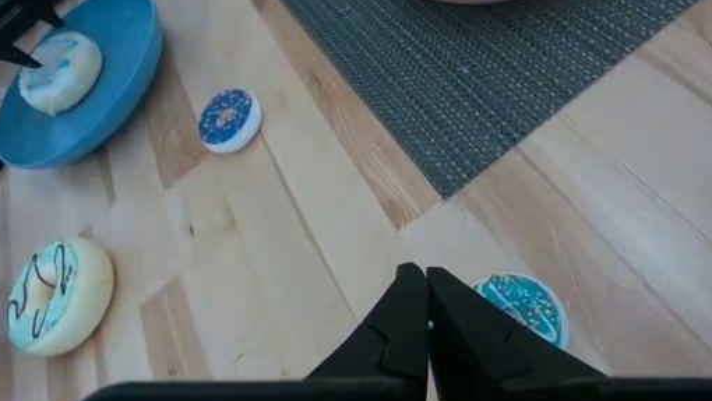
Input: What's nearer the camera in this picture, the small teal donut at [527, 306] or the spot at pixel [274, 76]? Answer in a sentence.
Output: Depth-wise, of the small teal donut at [527, 306] and the spot at pixel [274, 76], the nearer is the small teal donut at [527, 306].
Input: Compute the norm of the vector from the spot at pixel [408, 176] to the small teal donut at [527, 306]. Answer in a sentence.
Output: The segment joining the spot at pixel [408, 176] and the small teal donut at [527, 306] has a length of 10.3 cm.
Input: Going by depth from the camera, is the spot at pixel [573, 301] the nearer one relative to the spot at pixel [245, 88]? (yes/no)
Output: yes
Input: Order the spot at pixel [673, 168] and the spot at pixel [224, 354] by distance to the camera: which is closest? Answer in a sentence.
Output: Between the spot at pixel [224, 354] and the spot at pixel [673, 168], the nearer to the camera turns out to be the spot at pixel [673, 168].
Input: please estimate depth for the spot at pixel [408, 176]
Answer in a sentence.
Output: The spot at pixel [408, 176] lies at roughly 26.1 cm from the camera.
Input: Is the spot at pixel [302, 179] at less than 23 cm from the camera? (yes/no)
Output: no
